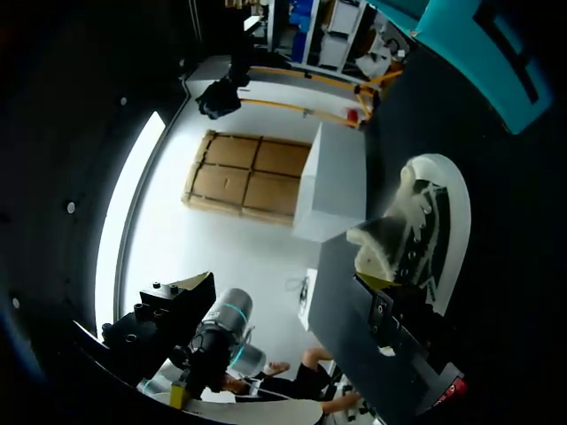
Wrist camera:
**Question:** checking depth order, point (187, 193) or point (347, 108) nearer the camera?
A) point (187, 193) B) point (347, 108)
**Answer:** A

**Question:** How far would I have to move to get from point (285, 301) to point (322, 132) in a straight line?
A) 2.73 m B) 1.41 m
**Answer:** B

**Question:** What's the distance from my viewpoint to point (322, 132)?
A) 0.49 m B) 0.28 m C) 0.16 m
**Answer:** A

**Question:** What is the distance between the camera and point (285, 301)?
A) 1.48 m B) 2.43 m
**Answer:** A

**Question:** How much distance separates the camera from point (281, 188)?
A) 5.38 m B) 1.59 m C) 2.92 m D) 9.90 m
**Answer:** B

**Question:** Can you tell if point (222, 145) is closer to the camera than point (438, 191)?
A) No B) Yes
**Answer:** A

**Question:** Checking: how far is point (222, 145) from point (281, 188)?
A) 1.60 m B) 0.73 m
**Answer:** B

